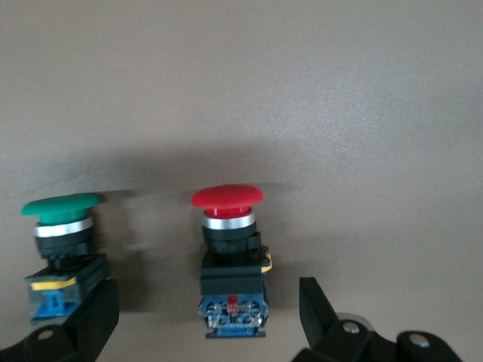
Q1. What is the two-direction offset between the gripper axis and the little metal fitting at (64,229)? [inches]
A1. The alignment correction needed for the little metal fitting at (64,229) in the end effector's frame is 3.3 in to the left and 0.9 in up.

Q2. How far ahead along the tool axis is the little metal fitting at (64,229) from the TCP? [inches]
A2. Around 0.7 in to go.

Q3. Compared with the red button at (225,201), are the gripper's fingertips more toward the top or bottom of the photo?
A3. The gripper's fingertips are closer to the bottom edge than the red button at (225,201).

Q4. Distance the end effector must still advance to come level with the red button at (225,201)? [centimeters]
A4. Close to 1.1 cm.

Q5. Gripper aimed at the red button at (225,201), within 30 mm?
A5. no

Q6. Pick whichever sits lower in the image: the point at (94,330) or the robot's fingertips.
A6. The point at (94,330) is lower in the image.

